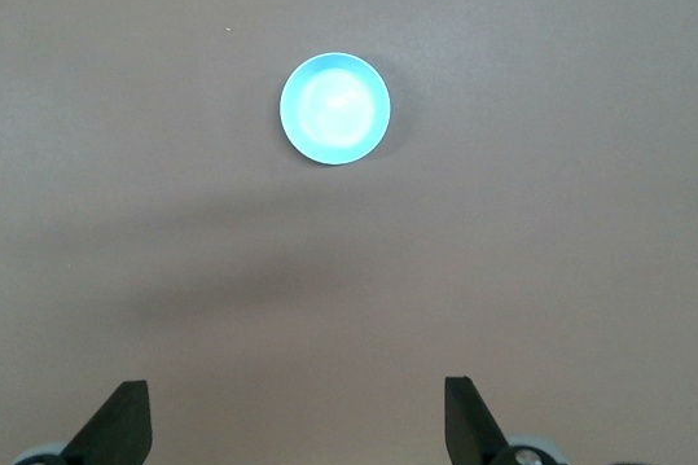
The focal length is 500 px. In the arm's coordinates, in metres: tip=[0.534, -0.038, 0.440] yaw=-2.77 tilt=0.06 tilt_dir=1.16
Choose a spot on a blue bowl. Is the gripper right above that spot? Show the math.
Blue bowl: at (334, 108)
Where the gripper would land: (333, 194)
Error right in the picture ≈ 0.002 m
Error up in the picture ≈ 0.102 m
Picture right, in the arm's axes = (cos(yaw), sin(yaw)) = (cos(-2.77), sin(-2.77)) = (-0.932, -0.363)
Picture up, in the arm's axes = (-sin(yaw), cos(yaw)) = (0.363, -0.932)
Move = error right · picture right + error up · picture up = 0.002 · (-0.932, -0.363) + 0.102 · (0.363, -0.932) = (0.035, -0.096) m
Goal = tip + move = (0.534, -0.038) + (0.035, -0.096) = (0.569, -0.134) m
Length of the move = √(0.035² + (-0.096)²) = 0.102 m
Lined up (within 0.02 m)? 0.102 ≥ 0.02, so no
